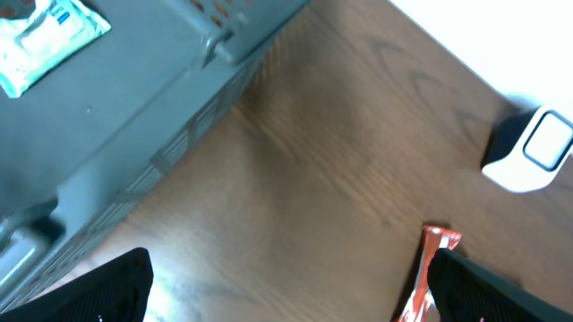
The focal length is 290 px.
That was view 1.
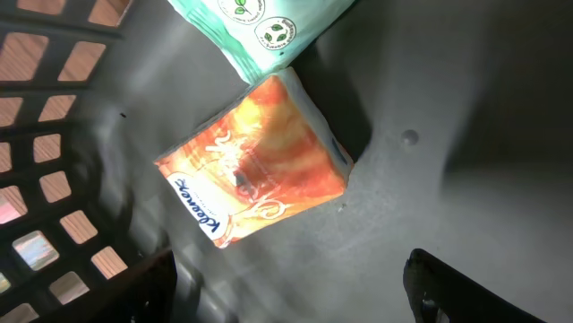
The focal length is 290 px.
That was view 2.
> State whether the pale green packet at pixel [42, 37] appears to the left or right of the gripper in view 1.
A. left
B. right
A.
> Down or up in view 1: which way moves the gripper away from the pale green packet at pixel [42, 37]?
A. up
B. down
B.
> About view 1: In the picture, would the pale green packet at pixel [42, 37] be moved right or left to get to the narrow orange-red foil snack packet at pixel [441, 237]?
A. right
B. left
A.
